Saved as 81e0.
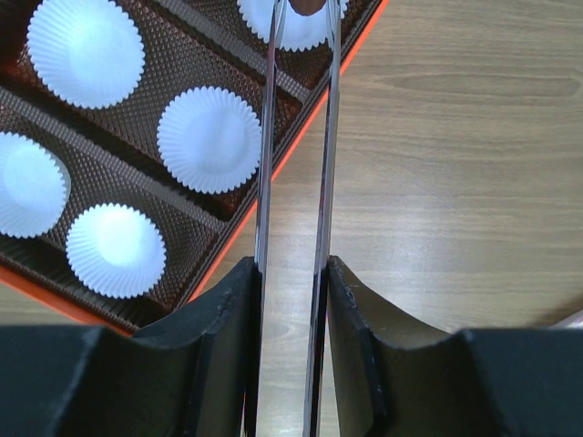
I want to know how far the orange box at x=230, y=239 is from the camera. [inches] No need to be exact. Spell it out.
nine inches
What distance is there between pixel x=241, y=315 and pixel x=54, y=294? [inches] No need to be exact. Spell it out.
eight inches
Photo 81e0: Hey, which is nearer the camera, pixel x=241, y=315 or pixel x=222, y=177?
pixel x=241, y=315
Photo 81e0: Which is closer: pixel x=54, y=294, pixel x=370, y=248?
pixel x=54, y=294
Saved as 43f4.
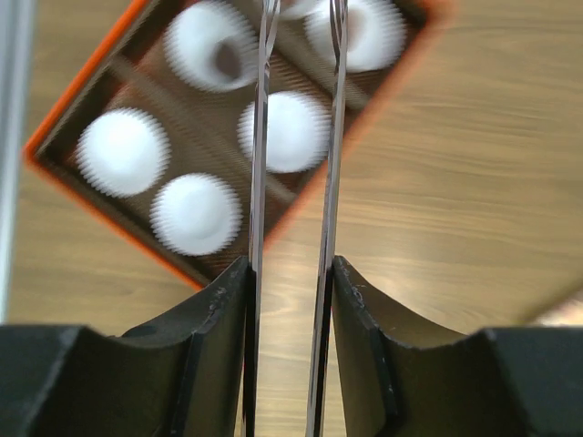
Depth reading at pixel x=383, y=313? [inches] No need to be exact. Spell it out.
three inches
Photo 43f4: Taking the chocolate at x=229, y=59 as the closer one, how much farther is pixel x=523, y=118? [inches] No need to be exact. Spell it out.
two inches
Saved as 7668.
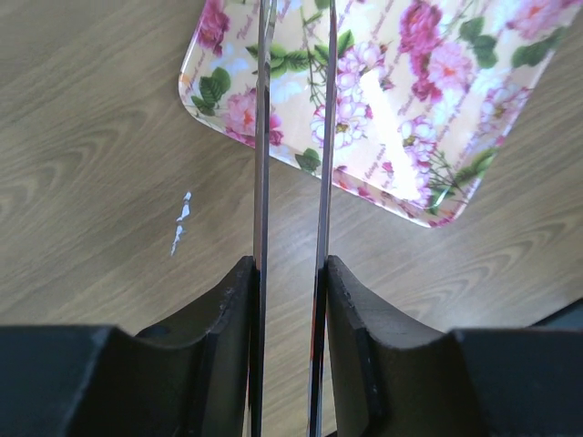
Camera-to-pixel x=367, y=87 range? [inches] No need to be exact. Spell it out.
nine inches
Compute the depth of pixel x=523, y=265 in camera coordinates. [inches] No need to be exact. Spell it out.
twelve inches
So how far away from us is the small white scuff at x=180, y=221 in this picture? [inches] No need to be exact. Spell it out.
ten inches
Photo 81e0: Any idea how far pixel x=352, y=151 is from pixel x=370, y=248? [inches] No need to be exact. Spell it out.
three inches
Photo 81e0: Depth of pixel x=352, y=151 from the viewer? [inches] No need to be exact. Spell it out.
eleven inches
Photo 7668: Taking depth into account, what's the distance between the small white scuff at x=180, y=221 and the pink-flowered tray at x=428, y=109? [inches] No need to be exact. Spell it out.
eight inches
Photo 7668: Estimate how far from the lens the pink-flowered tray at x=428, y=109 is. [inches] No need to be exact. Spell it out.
ten inches
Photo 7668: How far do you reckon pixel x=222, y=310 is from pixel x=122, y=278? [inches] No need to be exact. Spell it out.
eight inches
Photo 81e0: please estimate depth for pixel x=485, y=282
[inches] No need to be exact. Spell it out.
twelve inches
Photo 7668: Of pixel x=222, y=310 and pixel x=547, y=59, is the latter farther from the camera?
yep
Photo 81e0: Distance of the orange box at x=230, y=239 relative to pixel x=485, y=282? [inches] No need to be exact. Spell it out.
nine inches
